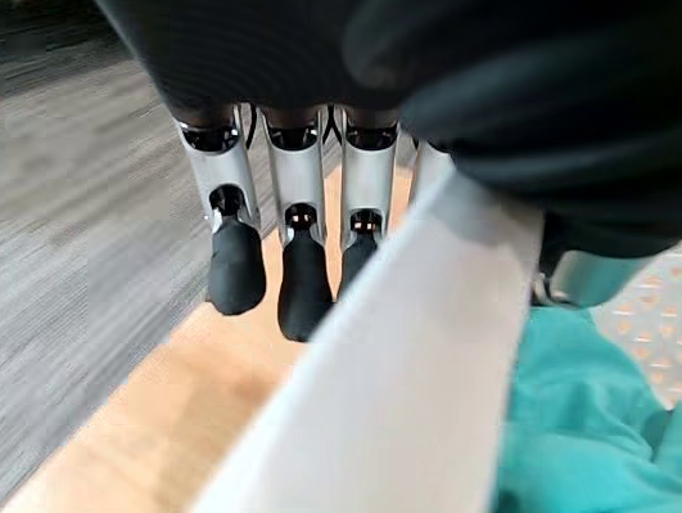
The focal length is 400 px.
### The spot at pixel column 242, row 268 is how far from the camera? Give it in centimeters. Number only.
10.6

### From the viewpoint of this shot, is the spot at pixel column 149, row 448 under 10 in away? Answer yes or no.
yes

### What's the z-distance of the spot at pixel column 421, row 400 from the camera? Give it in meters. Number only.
0.055

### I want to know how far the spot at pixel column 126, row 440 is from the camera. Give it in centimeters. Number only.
17.8

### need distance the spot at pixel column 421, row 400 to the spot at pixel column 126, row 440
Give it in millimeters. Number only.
174

